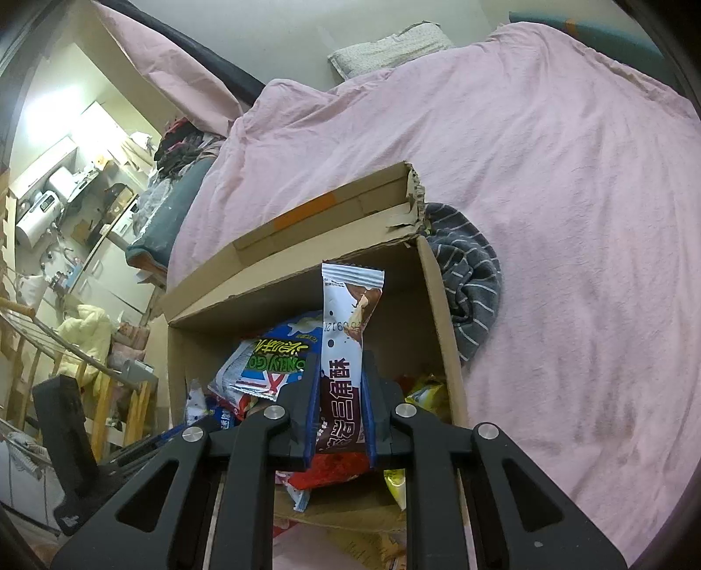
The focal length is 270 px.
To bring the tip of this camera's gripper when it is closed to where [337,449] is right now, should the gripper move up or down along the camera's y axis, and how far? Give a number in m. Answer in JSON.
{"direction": "down", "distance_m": 0.029}

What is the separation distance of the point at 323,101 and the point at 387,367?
0.887m

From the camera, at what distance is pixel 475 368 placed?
0.719 feet

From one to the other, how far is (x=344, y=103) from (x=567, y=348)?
2.975 feet

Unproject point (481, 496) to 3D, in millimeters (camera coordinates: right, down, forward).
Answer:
(36, 53, 47)

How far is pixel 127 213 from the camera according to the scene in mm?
2069

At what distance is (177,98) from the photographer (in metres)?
0.665

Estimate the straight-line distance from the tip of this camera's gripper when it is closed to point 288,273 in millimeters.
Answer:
93

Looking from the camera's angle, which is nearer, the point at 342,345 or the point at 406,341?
the point at 342,345

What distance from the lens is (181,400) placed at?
0.247m

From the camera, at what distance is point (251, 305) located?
0.761 feet

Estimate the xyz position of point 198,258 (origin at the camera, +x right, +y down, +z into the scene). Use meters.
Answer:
(-0.294, -0.068, 0.502)

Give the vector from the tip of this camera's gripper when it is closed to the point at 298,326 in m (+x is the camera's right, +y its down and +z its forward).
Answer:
(-0.038, -0.006, 0.100)

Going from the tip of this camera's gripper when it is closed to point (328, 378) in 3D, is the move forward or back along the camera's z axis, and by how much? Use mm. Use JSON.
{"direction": "back", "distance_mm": 25}

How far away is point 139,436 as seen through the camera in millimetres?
1044

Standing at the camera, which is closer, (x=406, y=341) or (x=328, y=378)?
(x=328, y=378)

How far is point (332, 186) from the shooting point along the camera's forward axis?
1.693 ft

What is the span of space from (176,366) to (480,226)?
0.396 m

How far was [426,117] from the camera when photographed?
0.470m

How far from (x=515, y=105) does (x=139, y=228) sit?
1140mm

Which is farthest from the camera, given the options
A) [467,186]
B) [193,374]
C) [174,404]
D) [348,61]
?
[348,61]

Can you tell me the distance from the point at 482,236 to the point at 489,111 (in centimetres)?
35.4

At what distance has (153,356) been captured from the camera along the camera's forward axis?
164.4 cm

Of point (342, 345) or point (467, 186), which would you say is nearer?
point (342, 345)

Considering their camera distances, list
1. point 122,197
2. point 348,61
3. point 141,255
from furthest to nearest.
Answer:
point 122,197 → point 348,61 → point 141,255

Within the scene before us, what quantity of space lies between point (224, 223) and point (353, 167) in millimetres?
308

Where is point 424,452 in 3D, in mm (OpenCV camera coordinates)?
(22, 42, 59)
